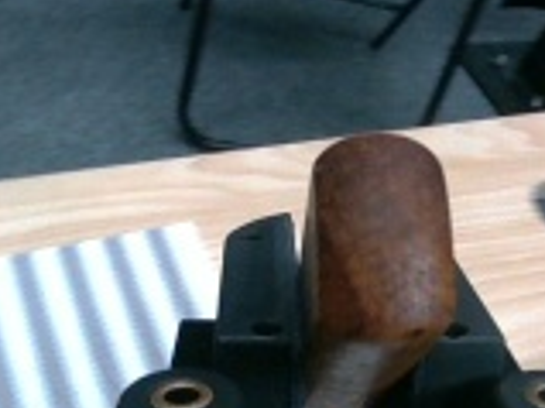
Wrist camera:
1. Is pixel (519,210) in front of pixel (505,317), as seen from the camera? Yes or no?
No.
2. Can you tell how far pixel (66,210) is from the camera in centimetres?
37.9 cm.
3. How much more depth does pixel (522,56) have than pixel (197,169) in centimetres?
124.1 cm.
4. So how far away from us is pixel (1,138) in this picture in centimetres?
118.7 cm.
5. Could you tell me how far apart pixel (522,56) and pixel (197,169) really are in centimetres?
140.6 cm.
6. Find the real distance, not the image one, between pixel (193,66) and pixel (505,317). (Unit: centimetres)
86.6 cm.
7. Now find how far pixel (66,210) is from pixel (519,210). (Unit: centimetres)
27.6 cm.
